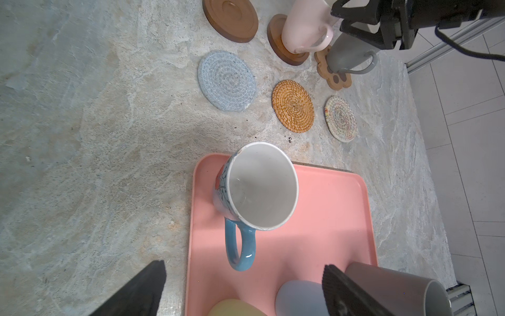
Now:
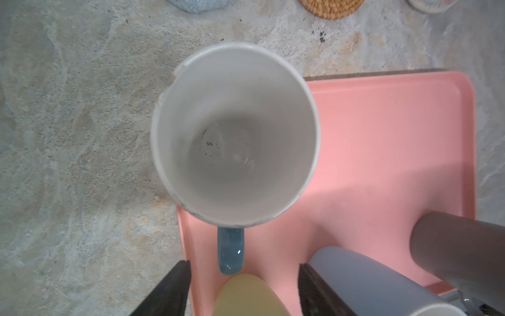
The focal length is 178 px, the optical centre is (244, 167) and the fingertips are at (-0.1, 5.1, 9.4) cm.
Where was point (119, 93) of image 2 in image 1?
[164, 143]
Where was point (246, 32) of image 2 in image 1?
[249, 127]
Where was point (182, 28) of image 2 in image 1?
[213, 116]
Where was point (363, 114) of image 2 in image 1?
[312, 188]
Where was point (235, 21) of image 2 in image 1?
[243, 120]
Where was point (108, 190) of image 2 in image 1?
[136, 210]
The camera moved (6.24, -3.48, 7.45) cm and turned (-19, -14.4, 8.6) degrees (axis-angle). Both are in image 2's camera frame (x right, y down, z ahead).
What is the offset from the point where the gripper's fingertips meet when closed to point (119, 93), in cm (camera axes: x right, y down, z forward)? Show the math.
In image 1: (164, 143)
Lens distortion: small
Without the rotation = (164, 143) rotated by (19, 14.4, -8.6) degrees = (202, 92)
Shift in x = 202 − 119 = 83 px
Pixels from centre = 202 − 244 = -42 px
Depth = (focal length × move right − pixels from centre × move ahead) / shift = (178 × 6.24 − (-42) × 7.45) / 83 = (1110.72 − (-312.9)) / 83 = 1423.62 / 83 = 17.2 cm
Right of the camera ≈ -12.1 cm
Down from the camera ≈ -6.7 cm
From the fingertips = (right, down, depth) − fingertips = (-12.1, -6.7, 17.2) − (-0.1, 5.1, 9.4) = (-12.0, -11.8, 7.8) cm
If I closed now, would that point be between the fingertips? no
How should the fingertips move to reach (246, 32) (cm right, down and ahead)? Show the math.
In image 1: (249, 127)
Lens distortion: small
Without the rotation = (249, 127) rotated by (19, 14.4, -8.6) degrees = (287, 50)
Shift in x = 287 − 246 = 41 px
Pixels from centre = 287 − 244 = 43 px
Depth = (focal length × move right − pixels from centre × move ahead) / shift = (178 × 6.24 − 43 × 7.45) / 41 = (1110.72 − 320.35) / 41 = 790.37 / 41 = 19.3 cm
Right of the camera ≈ 0.3 cm
Down from the camera ≈ -13.8 cm
From the fingertips = (right, down, depth) − fingertips = (0.3, -13.8, 19.3) − (-0.1, 5.1, 9.4) = (0.4, -18.9, 9.9) cm
If I closed now, would that point be between the fingertips? no
